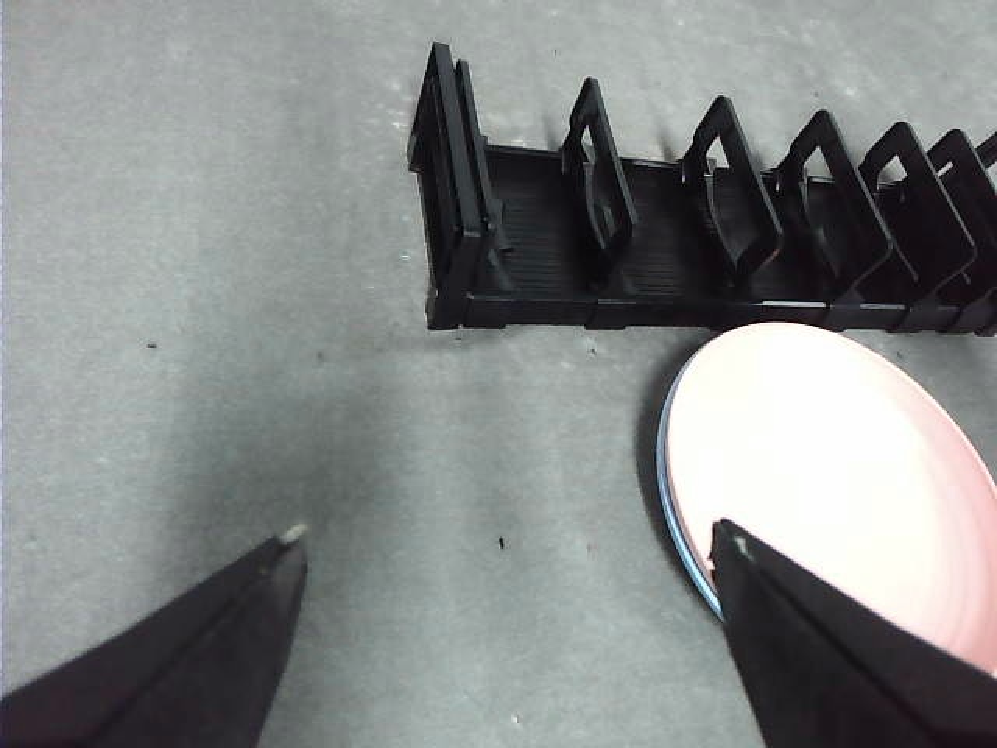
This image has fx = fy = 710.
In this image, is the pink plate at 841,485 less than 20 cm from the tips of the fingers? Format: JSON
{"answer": false}
